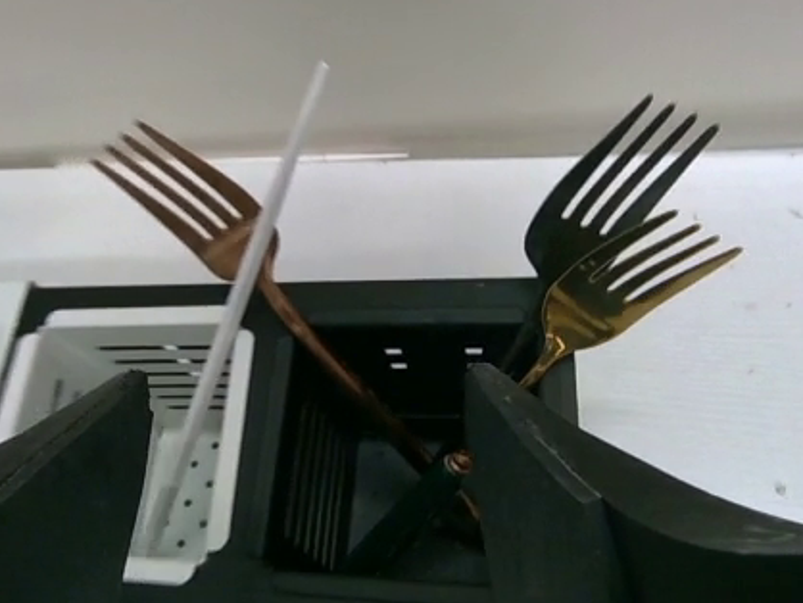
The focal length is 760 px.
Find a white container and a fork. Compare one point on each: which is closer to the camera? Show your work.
White container: at (81, 348), depth: about 27.3 cm
Fork: at (592, 304), depth: about 20.6 cm
Depths: 20.6 < 27.3
Closer: fork
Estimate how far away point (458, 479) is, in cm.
23.3
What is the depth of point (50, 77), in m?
0.418
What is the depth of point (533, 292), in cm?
22.6
